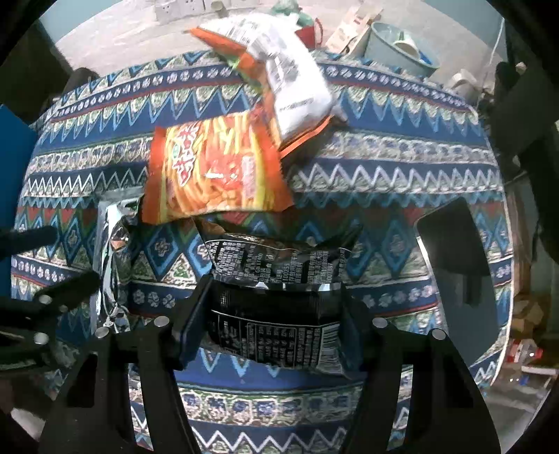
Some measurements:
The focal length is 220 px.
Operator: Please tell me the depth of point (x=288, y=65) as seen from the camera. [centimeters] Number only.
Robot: 11.4
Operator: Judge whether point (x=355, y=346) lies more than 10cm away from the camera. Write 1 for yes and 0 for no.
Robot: 0
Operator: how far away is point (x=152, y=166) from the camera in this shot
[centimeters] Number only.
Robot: 14.3
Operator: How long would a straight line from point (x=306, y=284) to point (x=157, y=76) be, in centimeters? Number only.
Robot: 23.7
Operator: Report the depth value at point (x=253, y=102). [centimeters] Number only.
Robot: 17.0
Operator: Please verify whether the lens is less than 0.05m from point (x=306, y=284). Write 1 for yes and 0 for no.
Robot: 0
